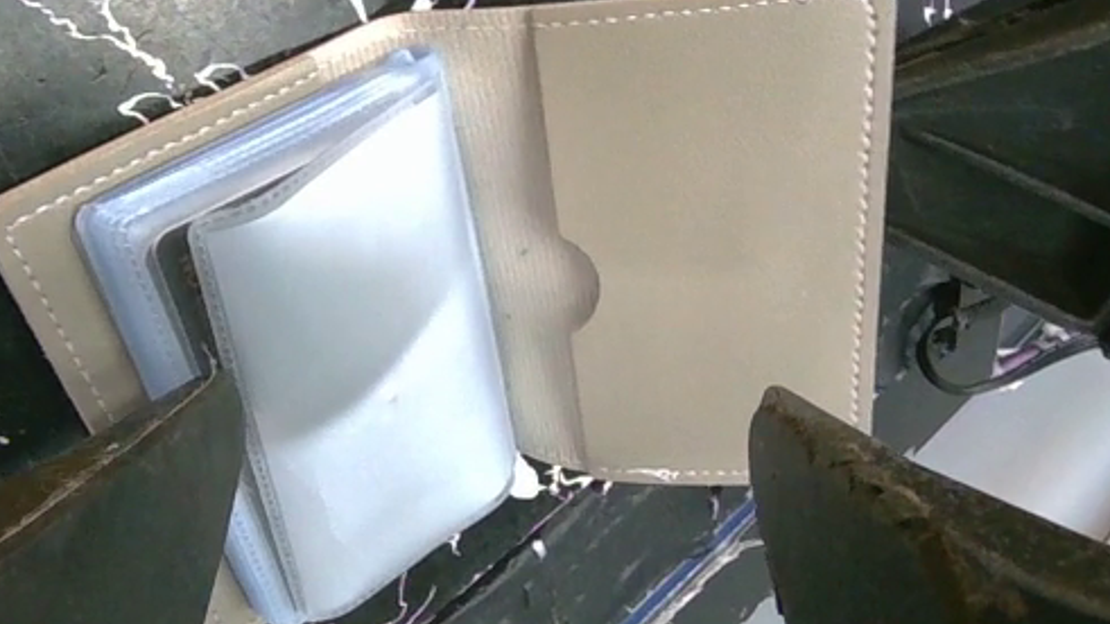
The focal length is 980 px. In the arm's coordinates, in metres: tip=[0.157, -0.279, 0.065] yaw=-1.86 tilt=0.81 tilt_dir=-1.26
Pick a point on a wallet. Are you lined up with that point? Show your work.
Wallet: at (643, 182)
Spot straight below the gripper: (380, 330)
Error right in the picture ~ 0.045 m
Error up in the picture ~ 0.021 m
Picture right, in the arm's axes = (cos(yaw), sin(yaw)) = (cos(-1.86), sin(-1.86)) = (-0.285, -0.958)
Picture up, in the arm's axes = (-sin(yaw), cos(yaw)) = (0.958, -0.285)
Move = error right * picture right + error up * picture up = 0.045 * (-0.285, -0.958) + 0.021 * (0.958, -0.285) = (0.007, -0.049) m
New position = tip + move = (0.157, -0.279) + (0.007, -0.049) = (0.164, -0.328) m
Length of the move = sqrt(0.007**2 + (-0.049)**2) = 0.049 m
Lined up (within 0.02 m)? 0.049 >= 0.02, so no
